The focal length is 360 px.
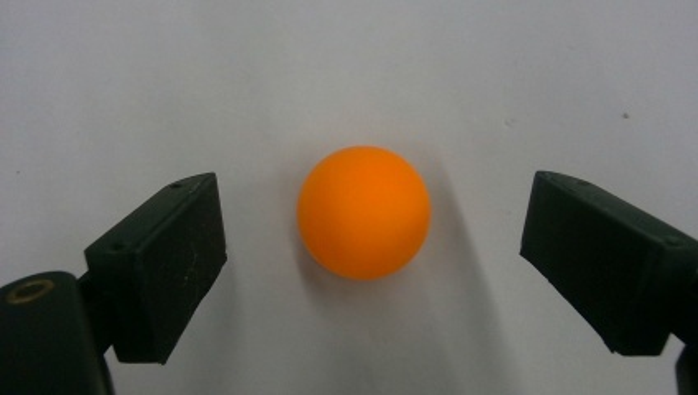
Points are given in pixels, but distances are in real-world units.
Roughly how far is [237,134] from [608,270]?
117 millimetres

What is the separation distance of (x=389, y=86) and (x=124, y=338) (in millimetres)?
113

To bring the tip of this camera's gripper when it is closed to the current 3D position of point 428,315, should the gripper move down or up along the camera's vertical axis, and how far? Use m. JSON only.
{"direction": "down", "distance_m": 0.032}

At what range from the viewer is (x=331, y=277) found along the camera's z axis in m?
0.124

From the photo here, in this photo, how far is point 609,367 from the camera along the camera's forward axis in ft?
0.396

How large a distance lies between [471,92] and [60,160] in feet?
0.503

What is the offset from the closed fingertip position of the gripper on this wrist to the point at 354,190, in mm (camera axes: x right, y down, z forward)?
(-7, -10, -20)

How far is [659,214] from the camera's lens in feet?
0.423

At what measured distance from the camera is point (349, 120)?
0.434 feet

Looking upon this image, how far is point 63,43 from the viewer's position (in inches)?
5.32

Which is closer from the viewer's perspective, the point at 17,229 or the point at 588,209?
the point at 588,209

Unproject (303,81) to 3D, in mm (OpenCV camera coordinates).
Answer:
(-17, -44, 135)

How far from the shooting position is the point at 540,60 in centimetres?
13.9

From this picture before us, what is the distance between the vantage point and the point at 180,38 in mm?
137

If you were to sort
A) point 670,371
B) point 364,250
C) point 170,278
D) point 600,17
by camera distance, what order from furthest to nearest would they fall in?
point 600,17 → point 670,371 → point 364,250 → point 170,278

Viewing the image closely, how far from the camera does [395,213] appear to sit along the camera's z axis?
0.309ft

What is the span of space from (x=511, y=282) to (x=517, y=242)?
1.4 cm

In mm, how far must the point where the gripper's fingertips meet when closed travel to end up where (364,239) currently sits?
17

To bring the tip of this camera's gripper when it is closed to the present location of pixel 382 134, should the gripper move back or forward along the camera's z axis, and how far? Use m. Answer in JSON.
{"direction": "forward", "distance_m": 0.020}

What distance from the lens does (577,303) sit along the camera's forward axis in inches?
3.17

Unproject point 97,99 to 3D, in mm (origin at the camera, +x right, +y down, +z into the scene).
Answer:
(-93, -37, 132)

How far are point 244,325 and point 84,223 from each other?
0.067 meters

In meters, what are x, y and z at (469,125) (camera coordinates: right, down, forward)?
(0.046, -0.027, 0.133)

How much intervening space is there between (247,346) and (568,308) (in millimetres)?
111

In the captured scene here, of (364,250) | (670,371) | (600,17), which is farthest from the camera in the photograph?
(600,17)

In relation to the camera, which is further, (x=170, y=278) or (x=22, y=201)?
(x=22, y=201)
